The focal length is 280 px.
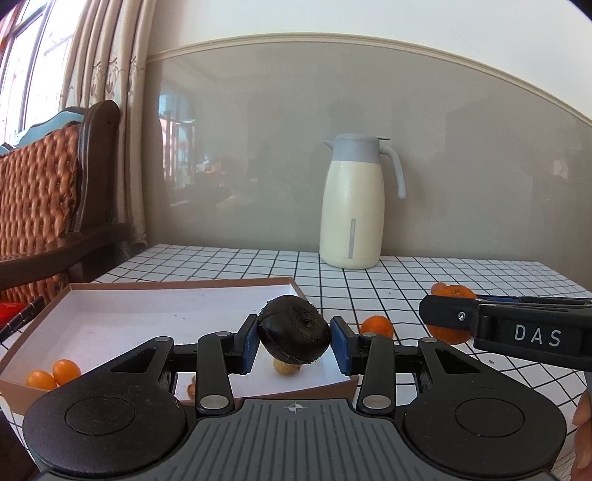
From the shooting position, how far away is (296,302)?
5.87 inches

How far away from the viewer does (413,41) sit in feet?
1.73

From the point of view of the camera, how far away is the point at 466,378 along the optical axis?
0.06 metres

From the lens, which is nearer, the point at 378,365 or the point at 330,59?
the point at 378,365

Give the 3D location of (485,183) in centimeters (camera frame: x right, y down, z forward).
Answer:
(51.9, -19.6, 60.8)

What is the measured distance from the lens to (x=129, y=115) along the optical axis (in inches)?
22.58

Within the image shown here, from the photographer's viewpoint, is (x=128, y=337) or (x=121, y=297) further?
(x=121, y=297)

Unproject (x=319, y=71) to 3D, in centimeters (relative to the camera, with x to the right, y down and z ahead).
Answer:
(5.9, -45.2, 57.1)

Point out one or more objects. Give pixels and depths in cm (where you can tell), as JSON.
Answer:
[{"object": "small orange fruit", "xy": [377, 326]}, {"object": "small yellowish fruit", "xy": [286, 368]}, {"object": "dark brown round fruit", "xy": [293, 333], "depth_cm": 13.3}, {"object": "white-lined cardboard box", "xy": [129, 307], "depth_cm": 32.8}, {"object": "cream thermos jug", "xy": [353, 204], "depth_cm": 51.8}, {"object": "wooden chair", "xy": [55, 204]}]

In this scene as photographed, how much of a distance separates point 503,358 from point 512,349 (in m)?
0.26

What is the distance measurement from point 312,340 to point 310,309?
0.069 ft

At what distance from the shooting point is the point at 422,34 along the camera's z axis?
1.692ft

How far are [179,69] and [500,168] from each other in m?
0.93

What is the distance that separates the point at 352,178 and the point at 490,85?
55.8 cm

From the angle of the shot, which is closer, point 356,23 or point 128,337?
point 128,337

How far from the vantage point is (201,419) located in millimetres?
53

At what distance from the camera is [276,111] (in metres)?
0.61

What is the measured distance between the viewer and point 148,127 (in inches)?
24.86
